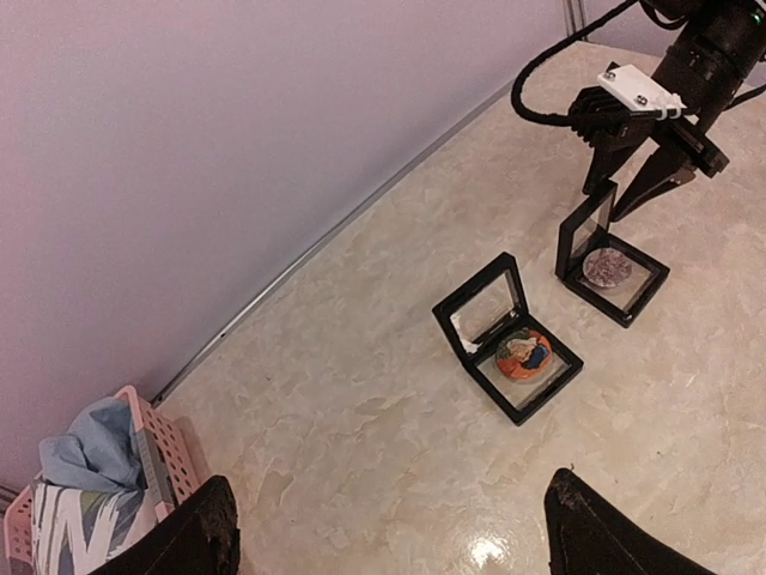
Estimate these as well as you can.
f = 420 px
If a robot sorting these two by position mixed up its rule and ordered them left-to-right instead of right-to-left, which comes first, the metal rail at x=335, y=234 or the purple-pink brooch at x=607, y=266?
The metal rail
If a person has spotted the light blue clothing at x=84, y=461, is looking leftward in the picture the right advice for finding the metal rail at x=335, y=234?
No
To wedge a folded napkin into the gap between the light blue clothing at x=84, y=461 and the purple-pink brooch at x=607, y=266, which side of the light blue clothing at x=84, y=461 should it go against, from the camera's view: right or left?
Right
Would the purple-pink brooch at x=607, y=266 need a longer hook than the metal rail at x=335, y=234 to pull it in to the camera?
No
